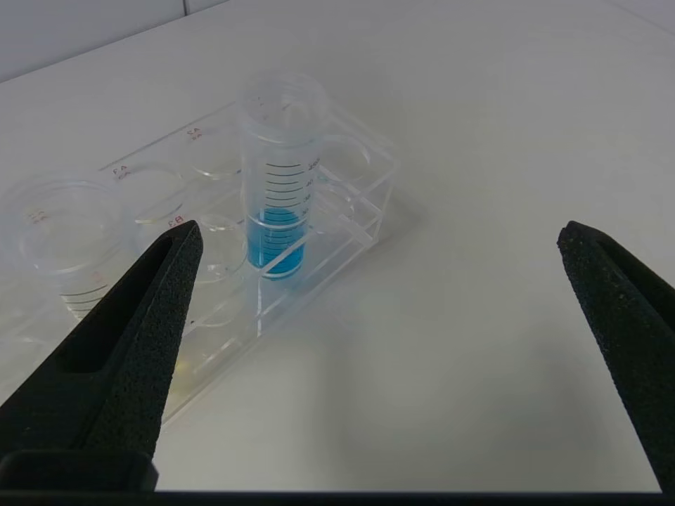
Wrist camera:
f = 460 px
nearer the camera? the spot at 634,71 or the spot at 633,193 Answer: The spot at 633,193.
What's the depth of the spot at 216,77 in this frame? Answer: 349mm.
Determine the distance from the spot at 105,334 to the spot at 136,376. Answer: 10mm.
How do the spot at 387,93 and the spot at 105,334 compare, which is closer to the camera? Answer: The spot at 105,334.
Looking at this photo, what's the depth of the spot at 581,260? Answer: 108mm.
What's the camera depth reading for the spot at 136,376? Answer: 80mm.
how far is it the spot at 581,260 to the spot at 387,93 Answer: 295mm.
